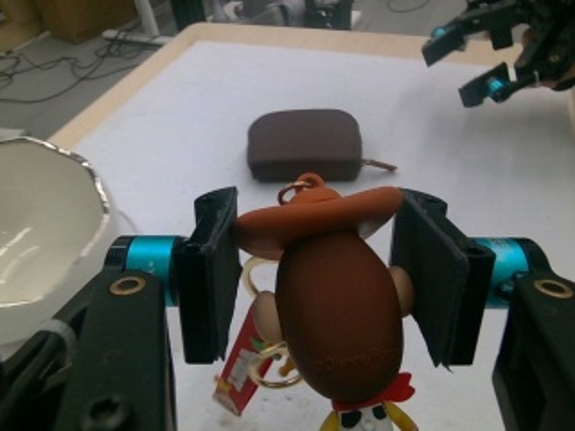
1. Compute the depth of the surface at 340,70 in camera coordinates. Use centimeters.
50.6 cm
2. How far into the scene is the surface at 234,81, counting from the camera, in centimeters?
50.7 cm
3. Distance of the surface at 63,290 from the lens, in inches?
9.0 in
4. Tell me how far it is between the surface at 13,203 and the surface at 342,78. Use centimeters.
38.0 cm
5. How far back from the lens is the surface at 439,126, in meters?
0.409 m
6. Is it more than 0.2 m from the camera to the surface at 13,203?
Yes
